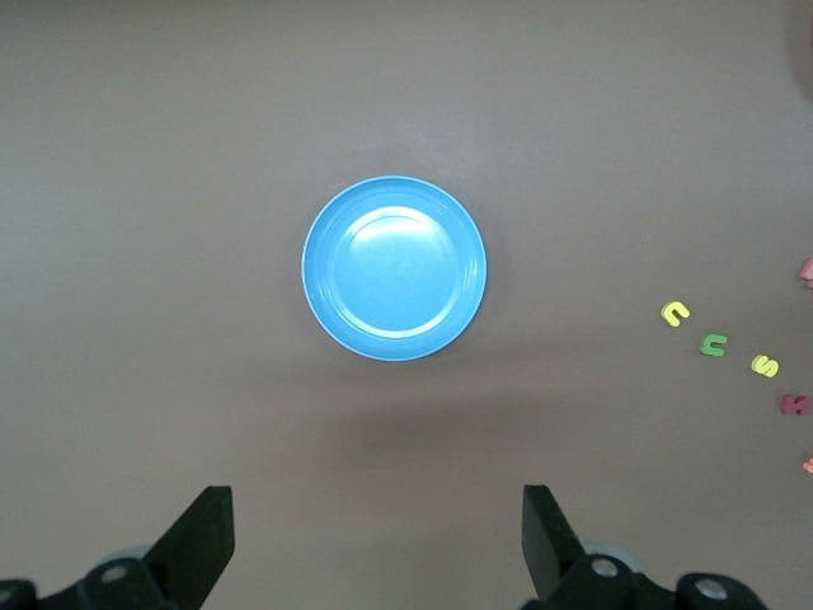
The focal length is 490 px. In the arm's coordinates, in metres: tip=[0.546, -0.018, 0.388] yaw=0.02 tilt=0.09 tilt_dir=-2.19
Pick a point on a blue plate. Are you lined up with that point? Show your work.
Blue plate: at (394, 257)
Spot straight below the gripper: (419, 311)
Error right in the image ≈ -0.027 m
Error up in the image ≈ 0.061 m
Image right, in the arm's axes = (cos(yaw), sin(yaw)) = (cos(0.02), sin(0.02)) = (1.000, 0.020)
Image up, in the arm's axes = (-sin(yaw), cos(yaw)) = (-0.020, 1.000)
Move = error right × image right + error up × image up = -0.027 × (1.000, 0.020) + 0.061 × (-0.020, 1.000) = (-0.028, 0.060) m
Target = tip + move = (0.546, -0.018) + (-0.028, 0.060) = (0.518, 0.042) m
Length of the move = √((-0.028)² + 0.060²) = 0.066 m
Lined up (within 0.02 m)? 0.066 ≥ 0.02, so no
